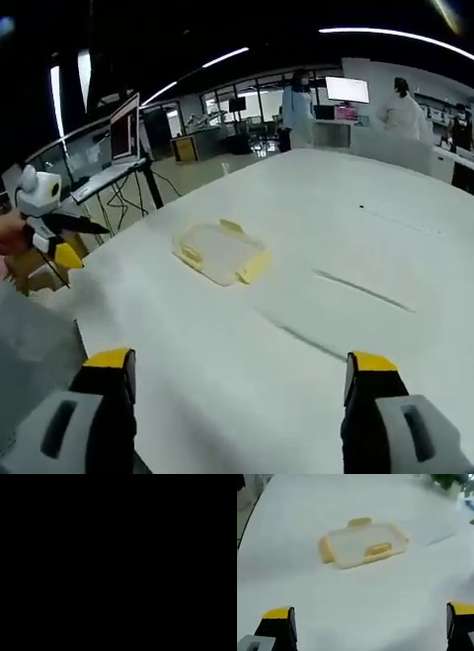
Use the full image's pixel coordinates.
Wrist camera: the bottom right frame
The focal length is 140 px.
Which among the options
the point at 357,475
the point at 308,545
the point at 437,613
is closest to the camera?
the point at 437,613

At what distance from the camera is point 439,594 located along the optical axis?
0.762 ft

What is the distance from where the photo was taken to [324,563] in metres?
0.268

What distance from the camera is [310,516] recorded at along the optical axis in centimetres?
36.8

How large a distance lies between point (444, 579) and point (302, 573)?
29.8 centimetres

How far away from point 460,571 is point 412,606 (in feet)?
0.586

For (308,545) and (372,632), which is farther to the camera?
(308,545)

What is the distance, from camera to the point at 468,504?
618 millimetres

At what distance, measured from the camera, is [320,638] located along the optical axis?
0.178 meters

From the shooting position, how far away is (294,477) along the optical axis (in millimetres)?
635

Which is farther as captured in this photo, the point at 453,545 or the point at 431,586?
the point at 453,545

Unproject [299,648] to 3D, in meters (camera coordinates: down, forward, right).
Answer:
(0.131, 0.163, -0.088)

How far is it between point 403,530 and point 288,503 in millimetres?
404

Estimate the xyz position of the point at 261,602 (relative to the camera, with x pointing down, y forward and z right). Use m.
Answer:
(0.078, 0.199, -0.173)

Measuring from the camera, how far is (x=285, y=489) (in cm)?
51.1

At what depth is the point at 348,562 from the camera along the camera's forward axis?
0.879ft

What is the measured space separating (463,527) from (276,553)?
0.648 m
